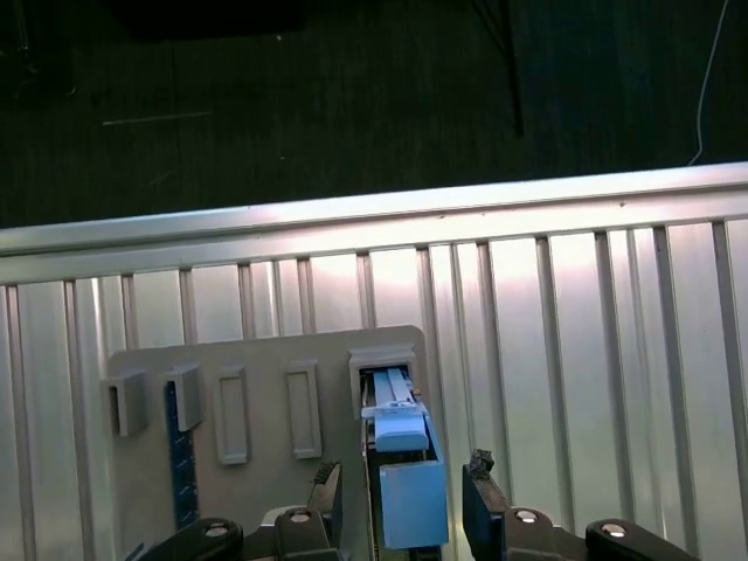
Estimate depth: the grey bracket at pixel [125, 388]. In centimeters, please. 27.7
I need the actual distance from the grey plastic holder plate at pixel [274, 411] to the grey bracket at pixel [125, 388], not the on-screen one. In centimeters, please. 9.0
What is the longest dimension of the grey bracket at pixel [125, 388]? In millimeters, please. 38
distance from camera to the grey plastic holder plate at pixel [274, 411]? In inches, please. 11.6
